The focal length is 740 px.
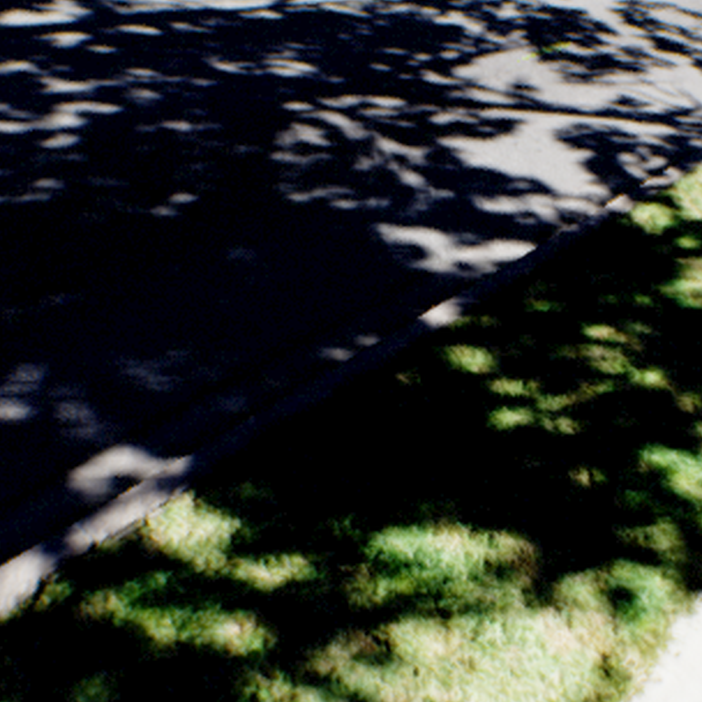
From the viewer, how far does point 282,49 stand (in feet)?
24.8

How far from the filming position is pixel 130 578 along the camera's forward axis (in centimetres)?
300

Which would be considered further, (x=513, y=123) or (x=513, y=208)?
(x=513, y=123)

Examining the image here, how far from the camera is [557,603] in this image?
291 cm

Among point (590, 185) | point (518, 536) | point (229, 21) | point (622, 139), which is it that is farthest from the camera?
point (229, 21)

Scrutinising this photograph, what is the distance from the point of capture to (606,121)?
708 cm

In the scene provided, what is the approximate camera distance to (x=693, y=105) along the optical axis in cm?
765

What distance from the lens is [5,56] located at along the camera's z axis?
6819mm

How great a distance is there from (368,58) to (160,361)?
473cm

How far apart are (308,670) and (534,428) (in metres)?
1.66

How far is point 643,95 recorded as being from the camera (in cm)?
770

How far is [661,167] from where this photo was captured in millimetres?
6420

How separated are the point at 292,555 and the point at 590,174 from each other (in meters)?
4.53

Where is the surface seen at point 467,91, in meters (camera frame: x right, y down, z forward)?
(1.18, -2.52, 7.28)

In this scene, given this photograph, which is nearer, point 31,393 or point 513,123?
point 31,393

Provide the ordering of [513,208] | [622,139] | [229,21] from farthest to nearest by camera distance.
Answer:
[229,21], [622,139], [513,208]

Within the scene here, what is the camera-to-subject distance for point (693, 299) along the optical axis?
4659 mm

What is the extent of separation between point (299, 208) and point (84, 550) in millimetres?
2973

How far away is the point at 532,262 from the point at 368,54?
3.84 meters

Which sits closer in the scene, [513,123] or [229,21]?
[513,123]

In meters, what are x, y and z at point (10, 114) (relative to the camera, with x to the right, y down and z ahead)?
(-2.39, -1.70, 6.06)

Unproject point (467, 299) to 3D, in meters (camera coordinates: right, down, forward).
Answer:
(0.74, -0.32, 4.51)

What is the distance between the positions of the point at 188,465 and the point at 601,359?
232cm
